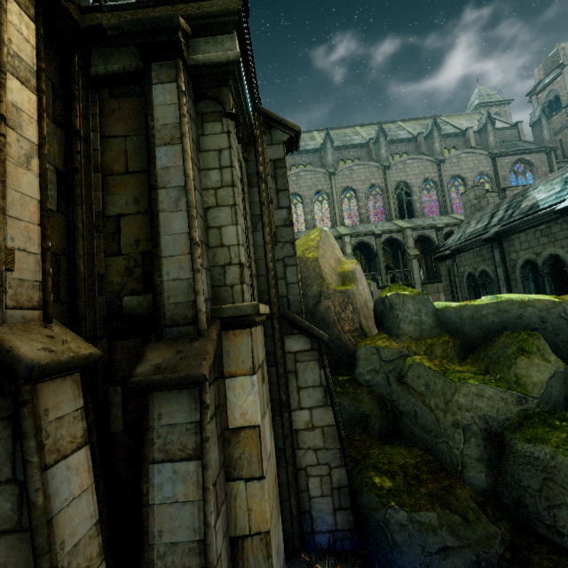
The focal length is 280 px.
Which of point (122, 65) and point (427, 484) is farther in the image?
point (427, 484)

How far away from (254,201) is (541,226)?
38.8 feet

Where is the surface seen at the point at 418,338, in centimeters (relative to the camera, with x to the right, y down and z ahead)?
(304, 124, 643)

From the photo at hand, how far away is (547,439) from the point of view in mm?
3996

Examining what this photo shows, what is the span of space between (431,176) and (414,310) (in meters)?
30.9

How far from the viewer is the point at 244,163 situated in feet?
17.6

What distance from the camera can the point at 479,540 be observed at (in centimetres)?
405

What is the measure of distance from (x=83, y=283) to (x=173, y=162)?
1.92m

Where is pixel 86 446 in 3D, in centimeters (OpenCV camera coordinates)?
(-193, 159, 278)

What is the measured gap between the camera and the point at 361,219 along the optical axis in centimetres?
3122

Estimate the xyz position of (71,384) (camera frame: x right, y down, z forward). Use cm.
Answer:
(-207, 98, 276)

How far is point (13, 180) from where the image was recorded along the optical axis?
2.72m

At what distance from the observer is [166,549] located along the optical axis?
2.75 metres

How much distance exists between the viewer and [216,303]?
12.6 feet

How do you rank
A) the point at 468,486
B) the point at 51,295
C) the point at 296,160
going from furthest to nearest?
1. the point at 296,160
2. the point at 468,486
3. the point at 51,295

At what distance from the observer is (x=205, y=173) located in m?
4.02

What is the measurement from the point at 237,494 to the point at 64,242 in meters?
3.84

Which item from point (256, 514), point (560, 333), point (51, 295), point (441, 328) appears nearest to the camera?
point (51, 295)

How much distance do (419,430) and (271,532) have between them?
3.39 metres

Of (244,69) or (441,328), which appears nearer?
(244,69)

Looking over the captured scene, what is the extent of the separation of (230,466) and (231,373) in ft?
3.72

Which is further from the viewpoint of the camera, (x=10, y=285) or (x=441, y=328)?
(x=441, y=328)

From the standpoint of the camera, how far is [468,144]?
35.0 metres
